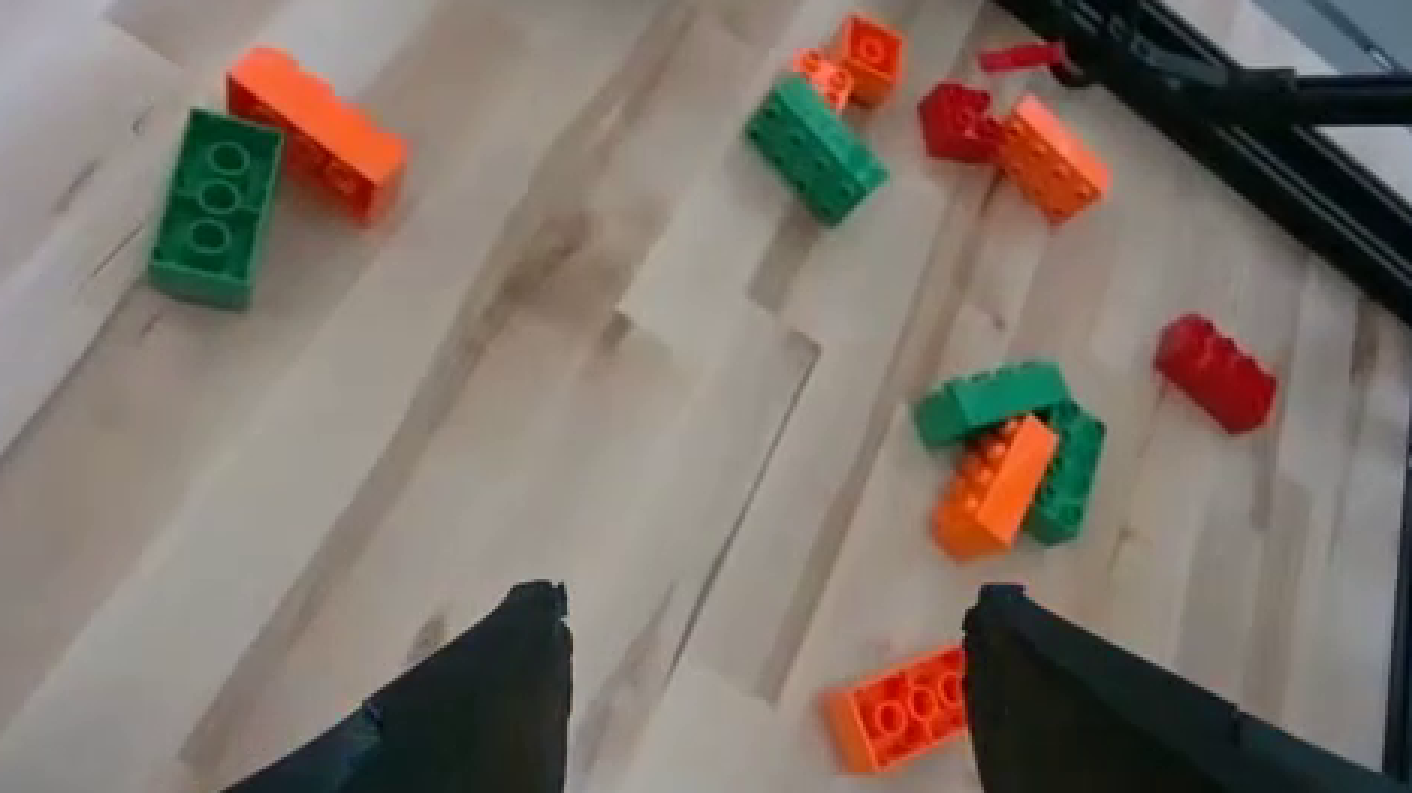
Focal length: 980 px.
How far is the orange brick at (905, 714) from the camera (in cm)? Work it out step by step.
Real size ≈ 3.2 cm
Opposite edges: (889, 672), (919, 751)
Apparent size = sqrt((919 - 889)^2 + (751 - 672)^2) = 85 px
Distance = focal length * real size / apparent size = 980 * 3.2 / 85 = 36.9 cm
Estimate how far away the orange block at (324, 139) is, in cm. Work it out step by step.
Real size ≈ 6.8 cm
Opposite edges: (231, 69), (395, 192)
Apparent size = sqrt((395 - 231)^2 + (192 - 69)^2) = 205 px
Distance = focal length * real size / apparent size = 980 * 6.8 / 205 = 32.5 cm
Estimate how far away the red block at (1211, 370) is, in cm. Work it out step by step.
Real size ≈ 7.0 cm
Opposite edges: (1164, 329), (1266, 417)
Apparent size = sqrt((1266 - 1164)^2 + (417 - 329)^2) = 135 px
Distance = focal length * real size / apparent size = 980 * 7.0 / 135 = 50.8 cm
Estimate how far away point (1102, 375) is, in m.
0.505
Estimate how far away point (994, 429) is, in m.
0.438
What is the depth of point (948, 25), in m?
0.546
